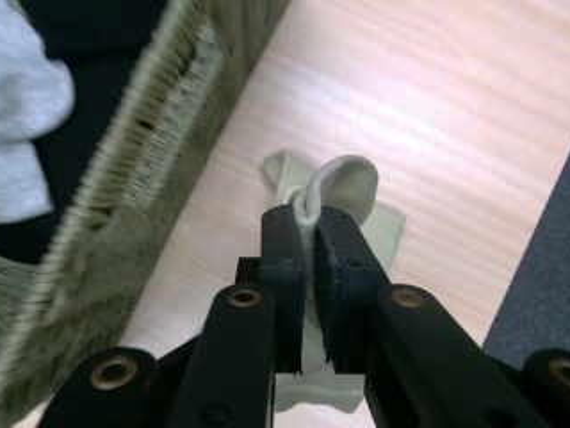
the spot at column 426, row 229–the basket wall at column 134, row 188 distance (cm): 17
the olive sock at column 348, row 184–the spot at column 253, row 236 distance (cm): 10
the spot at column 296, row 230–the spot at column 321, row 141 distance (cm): 15
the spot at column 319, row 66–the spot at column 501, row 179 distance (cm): 13
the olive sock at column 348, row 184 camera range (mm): 156
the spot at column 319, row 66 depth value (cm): 24
